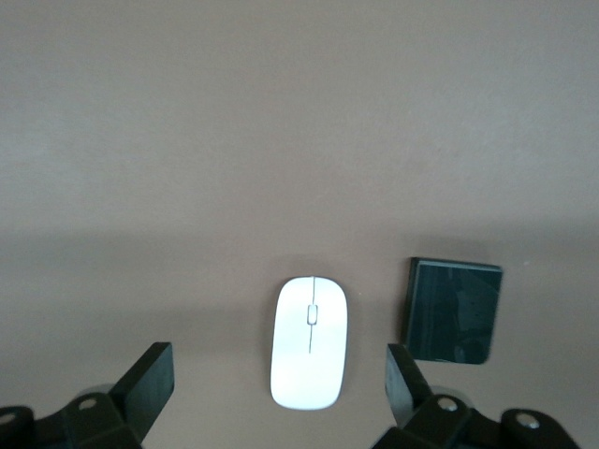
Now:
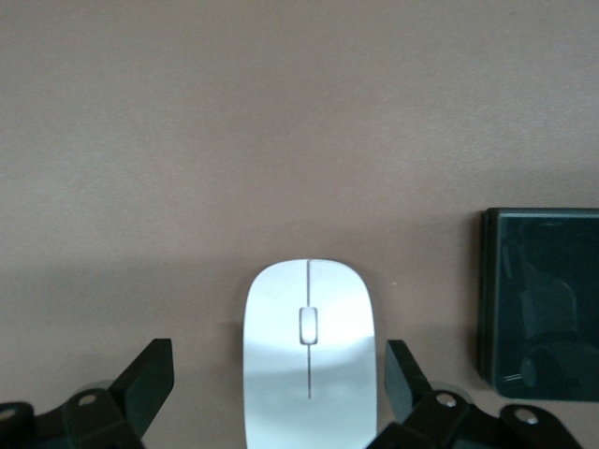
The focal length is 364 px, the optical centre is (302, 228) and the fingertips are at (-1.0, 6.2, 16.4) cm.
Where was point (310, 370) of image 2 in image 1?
[311, 338]
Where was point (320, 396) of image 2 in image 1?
[316, 353]
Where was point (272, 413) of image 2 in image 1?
[288, 360]
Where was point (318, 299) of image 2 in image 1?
[318, 301]
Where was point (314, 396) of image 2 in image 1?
[312, 352]
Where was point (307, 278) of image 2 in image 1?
[313, 288]
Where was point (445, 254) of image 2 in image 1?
[388, 279]
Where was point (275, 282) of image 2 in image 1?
[295, 288]
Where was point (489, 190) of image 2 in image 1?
[416, 246]
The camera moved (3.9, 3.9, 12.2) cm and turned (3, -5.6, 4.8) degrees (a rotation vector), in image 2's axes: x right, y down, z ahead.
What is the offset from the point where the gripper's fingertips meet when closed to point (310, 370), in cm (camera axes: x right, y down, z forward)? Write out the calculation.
Match in image 1: (311, 338)
Lens distortion: small
Without the rotation = (311, 338) rotated by (-3, 5.6, -4.8) degrees = (358, 358)
Shift in x = 358 - 310 = 48 px
Pixels from centre = 358 - 302 = 56 px
Depth = (focal length * move right - pixels from centre * move ahead) / shift = (364 * 3.9 - 56 * 12.2) / 48 = (1419.6 - 683.2) / 48 = 736.4 / 48 = 15.3 cm
Right of the camera = (x - centre x) * depth / focal length = (310 - 302) * 15.3 / 364 = 0.3 cm
Down from the camera = (y - centre y) * depth / focal length = (370 - 228) * 15.3 / 364 = 6.0 cm
Offset = (right, down, depth) - fingertips = (0.3, 6.0, 15.3) - (-1.0, 6.2, 16.4) = (1.3, -0.2, -1.1) cm
Would closing now pinch that exact spot? yes
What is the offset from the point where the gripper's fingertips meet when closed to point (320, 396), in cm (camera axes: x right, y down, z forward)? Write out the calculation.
Match in image 1: (316, 353)
Lens distortion: small
Without the rotation = (316, 353) rotated by (-3, 5.6, -4.8) degrees = (364, 373)
Shift in x = 364 - 320 = 44 px
Pixels from centre = 364 - 302 = 62 px
Depth = (focal length * move right - pixels from centre * move ahead) / shift = (364 * 3.9 - 62 * 12.2) / 44 = (1419.6 - 756.4) / 44 = 663.2 / 44 = 15.1 cm
Right of the camera = (x - centre x) * depth / focal length = (320 - 302) * 15.1 / 364 = 0.7 cm
Down from the camera = (y - centre y) * depth / focal length = (396 - 228) * 15.1 / 364 = 7.0 cm
Offset = (right, down, depth) - fingertips = (0.7, 7.0, 15.1) - (-1.0, 6.2, 16.4) = (1.7, 0.8, -1.3) cm
Would closing now pinch that exact spot? yes
